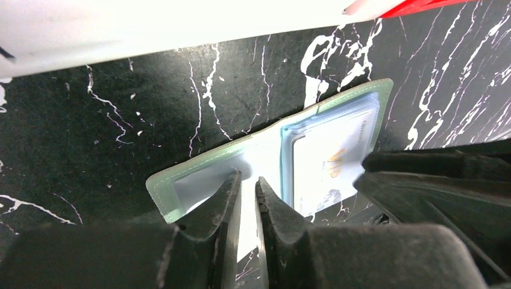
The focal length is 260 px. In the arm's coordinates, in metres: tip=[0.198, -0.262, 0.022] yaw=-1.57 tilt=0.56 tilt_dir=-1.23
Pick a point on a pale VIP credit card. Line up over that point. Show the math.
Pale VIP credit card: pixel (331, 149)
Going straight down, the gripper lands at: (242, 172)
Offset right in the image ~ 0.063 m
Offset up in the image ~ -0.003 m
Image right, in the arm's axes = (cos(yaw), sin(yaw)) = (cos(-1.57), sin(-1.57)) = (0.001, -1.000)
Image up, in the arm's axes = (-sin(yaw), cos(yaw)) = (1.000, 0.001)
Move = offset right * image right + offset up * image up = 0.063 * (0.001, -1.000) + (-0.003) * (1.000, 0.001) = (-0.003, -0.063) m
Goal = tip + move = (0.198, -0.262) + (-0.003, -0.063) = (0.195, -0.325) m
Length of the move = sqrt((-0.003)**2 + (-0.063)**2) = 0.063 m
Lined up already (within 0.02 m)? 0.063 >= 0.02, so no
